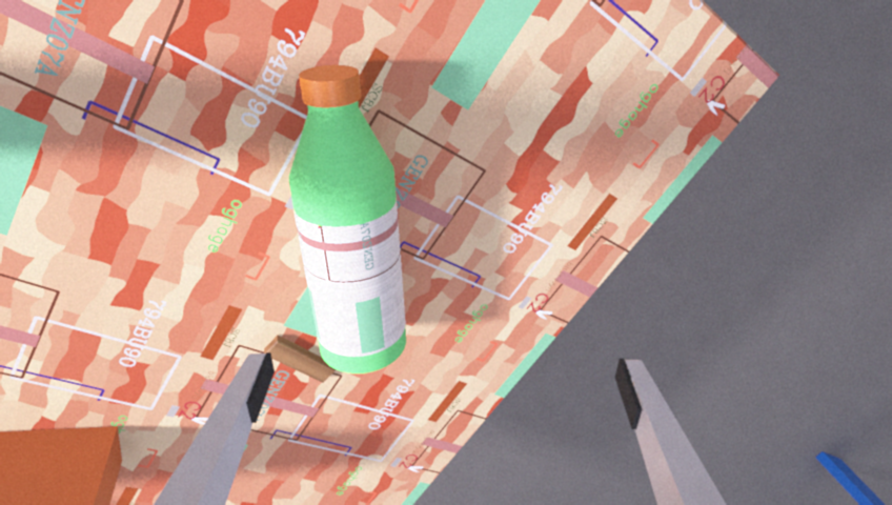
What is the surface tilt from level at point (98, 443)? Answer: 90°.
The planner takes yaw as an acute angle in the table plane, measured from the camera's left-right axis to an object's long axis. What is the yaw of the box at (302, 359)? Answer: 45°.
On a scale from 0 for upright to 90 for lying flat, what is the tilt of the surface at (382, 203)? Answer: 49°.
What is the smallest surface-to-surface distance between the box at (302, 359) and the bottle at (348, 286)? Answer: 0.027 meters.
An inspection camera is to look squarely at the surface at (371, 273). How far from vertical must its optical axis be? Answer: 17°.
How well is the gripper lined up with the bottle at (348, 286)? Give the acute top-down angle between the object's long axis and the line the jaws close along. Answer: 88°.
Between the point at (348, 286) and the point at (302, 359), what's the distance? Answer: 0.113 meters.
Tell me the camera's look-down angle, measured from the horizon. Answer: 55°.
